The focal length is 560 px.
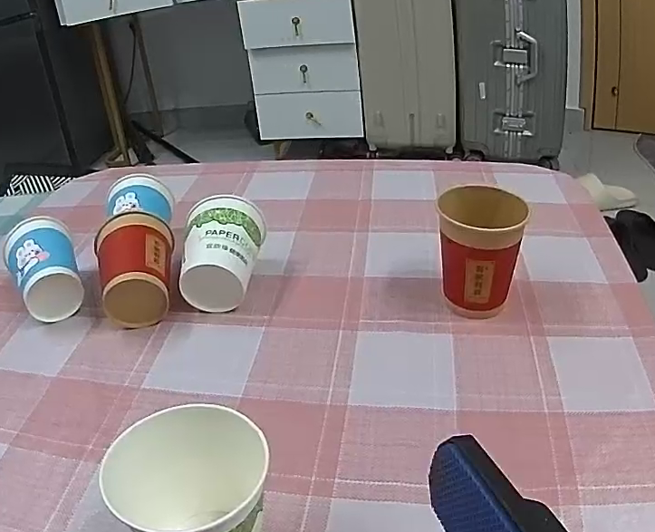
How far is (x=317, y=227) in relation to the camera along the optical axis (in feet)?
1.868

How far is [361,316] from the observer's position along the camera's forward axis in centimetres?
44.5

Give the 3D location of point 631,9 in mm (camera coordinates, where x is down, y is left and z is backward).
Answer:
(-1034, -1322, -1878)

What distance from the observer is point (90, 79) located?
1.969 m

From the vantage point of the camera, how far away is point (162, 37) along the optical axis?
2.118m

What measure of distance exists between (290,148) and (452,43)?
673 mm

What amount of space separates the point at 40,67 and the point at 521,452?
6.555ft

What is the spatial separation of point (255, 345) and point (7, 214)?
70.3 cm

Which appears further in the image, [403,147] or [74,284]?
[403,147]

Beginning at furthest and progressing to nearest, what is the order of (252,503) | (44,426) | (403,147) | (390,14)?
(403,147), (390,14), (44,426), (252,503)

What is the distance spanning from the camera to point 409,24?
5.169 feet

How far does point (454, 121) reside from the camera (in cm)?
172.8

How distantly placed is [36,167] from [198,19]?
2.944 ft

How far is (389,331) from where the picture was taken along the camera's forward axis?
1.408 feet

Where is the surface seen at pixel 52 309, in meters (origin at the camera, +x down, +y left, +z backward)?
(0.038, 0.240, -0.445)

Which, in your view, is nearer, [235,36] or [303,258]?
[303,258]

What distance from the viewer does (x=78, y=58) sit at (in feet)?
6.186

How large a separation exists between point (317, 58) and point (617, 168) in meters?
1.153

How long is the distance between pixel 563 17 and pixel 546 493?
1.592 metres

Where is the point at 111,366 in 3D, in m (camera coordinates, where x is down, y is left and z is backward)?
(0.079, 0.165, -0.403)

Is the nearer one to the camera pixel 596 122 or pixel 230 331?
pixel 230 331

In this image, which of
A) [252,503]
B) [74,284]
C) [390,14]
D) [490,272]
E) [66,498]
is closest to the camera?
[252,503]

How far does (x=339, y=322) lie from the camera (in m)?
0.441
